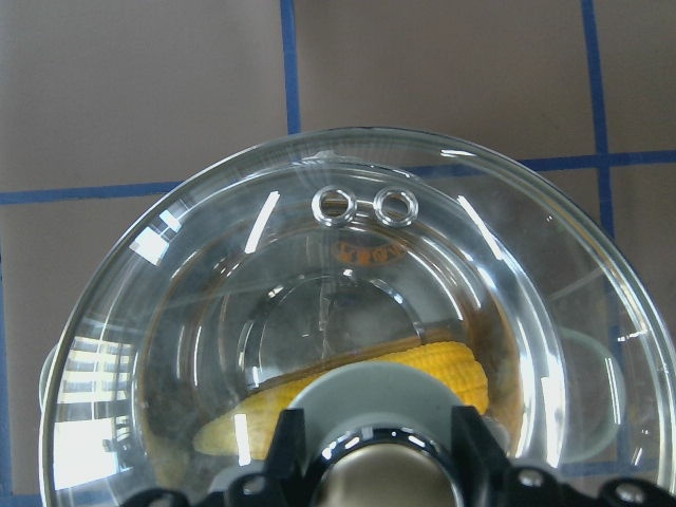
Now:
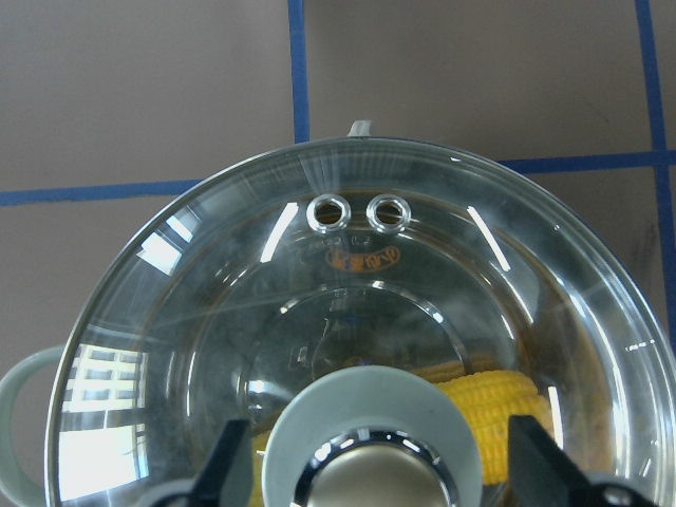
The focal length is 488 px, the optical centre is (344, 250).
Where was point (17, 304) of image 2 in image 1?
[55, 285]
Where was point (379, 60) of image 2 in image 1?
[361, 76]
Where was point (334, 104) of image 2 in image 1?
[322, 114]
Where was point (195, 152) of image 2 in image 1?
[204, 156]
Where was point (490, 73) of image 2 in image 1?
[457, 86]
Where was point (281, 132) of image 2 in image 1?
[277, 138]
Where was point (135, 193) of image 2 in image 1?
[153, 191]
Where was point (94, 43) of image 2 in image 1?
[116, 61]
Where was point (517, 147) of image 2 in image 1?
hidden
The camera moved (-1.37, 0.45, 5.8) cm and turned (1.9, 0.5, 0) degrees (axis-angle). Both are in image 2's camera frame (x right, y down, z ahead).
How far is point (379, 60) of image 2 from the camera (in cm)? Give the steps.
In image 1: (361, 76)
Lens distortion: small
Corrected for the turn = (361, 76) rotated by (-1.9, -0.5, 0) degrees = (357, 94)
Parallax in y = 94 - 60 = 34 px
Pixels from centre = 94 - 250 = -156 px
Depth = (focal length * move down - pixels from centre * move ahead) / parallax = (488 * 0.45 - (-156) * 5.8) / 34 = (219.6 - (-904.8)) / 34 = 1124.4 / 34 = 33.1 cm
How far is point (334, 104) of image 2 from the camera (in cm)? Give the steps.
In image 1: (322, 114)
Lens distortion: small
Corrected for the turn = (322, 114) rotated by (-1.9, -0.5, 0) degrees = (318, 131)
Parallax in y = 131 - 104 = 27 px
Pixels from centre = 131 - 250 = -119 px
Depth = (focal length * move down - pixels from centre * move ahead) / parallax = (488 * 0.45 - (-119) * 5.8) / 27 = (219.6 - (-690.2)) / 27 = 909.8 / 27 = 33.7 cm
